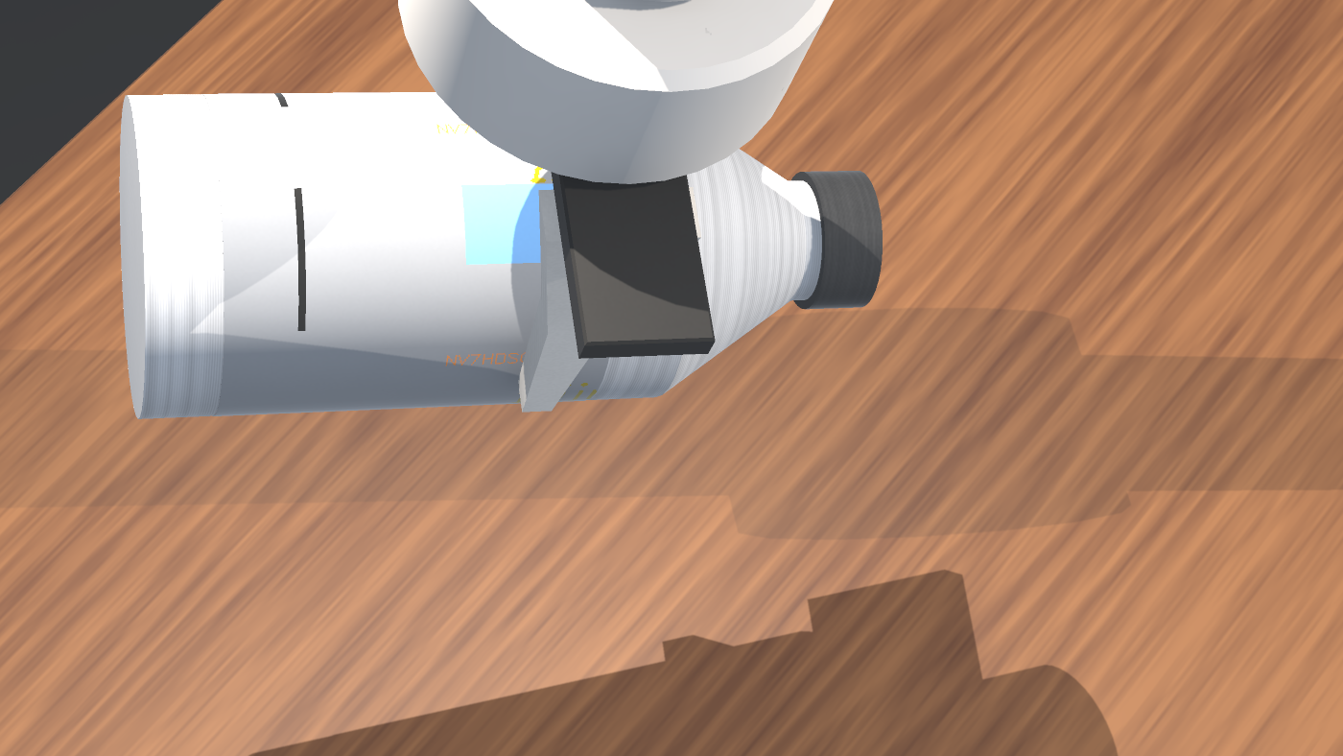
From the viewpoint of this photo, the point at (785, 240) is 0.539 m away.
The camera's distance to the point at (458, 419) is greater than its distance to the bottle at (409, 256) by 0.266 m.
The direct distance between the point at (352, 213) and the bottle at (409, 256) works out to 0.014 m.
